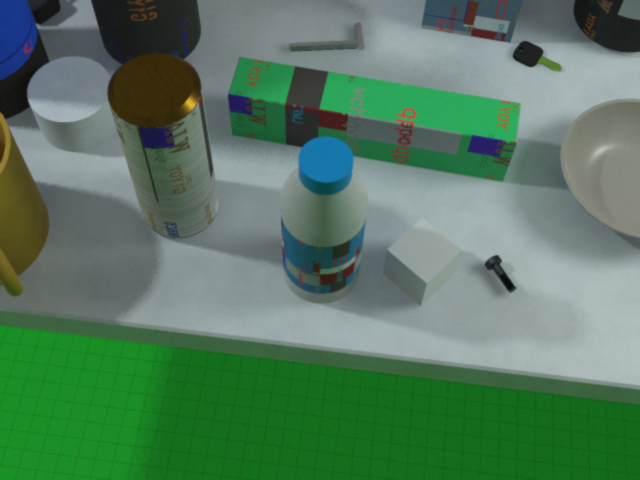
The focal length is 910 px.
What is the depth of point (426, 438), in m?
1.35
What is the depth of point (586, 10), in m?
0.69
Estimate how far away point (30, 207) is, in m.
0.58
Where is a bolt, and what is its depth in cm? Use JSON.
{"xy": [500, 272], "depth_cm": 59.8}
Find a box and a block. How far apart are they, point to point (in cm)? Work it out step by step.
Box: pixel (374, 118), depth: about 60.8 cm
Block: pixel (421, 261), depth: about 57.2 cm
Offset across the image: about 9.9 cm
Depth offset = 60.8 - 57.2 = 3.6 cm
Straight-line distance = sqrt(offset across the image^2 + depth offset^2) = sqrt(9.9^2 + 3.6^2) = 10.5 cm
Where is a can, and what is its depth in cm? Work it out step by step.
Position in the image: (165, 142)
Opposite edges: (124, 152), (208, 138)
Size in pixels = sqrt((208 - 124)^2 + (152 - 138)^2) = 85 px
Physical size: about 5.1 cm
Depth = focal length * physical size / size in pixels = 910 * 5.1 / 85 = 54.6 cm
